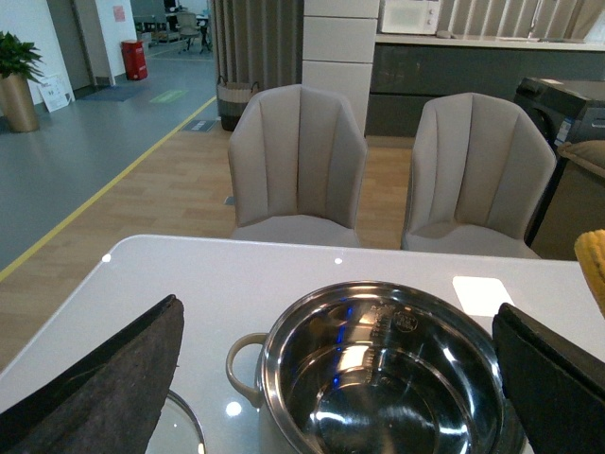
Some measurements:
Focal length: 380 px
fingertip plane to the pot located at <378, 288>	269 millimeters.
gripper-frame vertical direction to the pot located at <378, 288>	Down.
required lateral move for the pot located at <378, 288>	Right.
